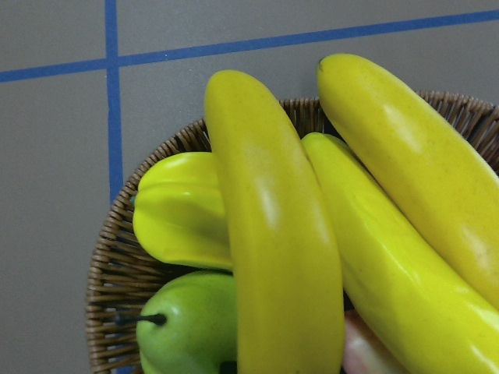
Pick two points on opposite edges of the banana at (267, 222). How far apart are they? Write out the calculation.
Actual size ~ 3.7 cm
Edge pixels: (228, 228), (327, 215)
Size in the image = sqrt((327 - 228)**2 + (228 - 215)**2) = 100 px
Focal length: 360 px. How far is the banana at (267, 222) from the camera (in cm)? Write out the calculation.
Distance = focal length * actual size / size in the image = 360 * 3.7 / 100 = 13.3 cm
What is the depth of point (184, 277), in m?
0.184
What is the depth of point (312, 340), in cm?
11.9
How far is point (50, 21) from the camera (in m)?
0.307
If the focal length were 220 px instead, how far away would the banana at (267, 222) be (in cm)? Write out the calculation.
Distance = focal length * actual size / size in the image = 220 * 3.7 / 100 = 8.1 cm
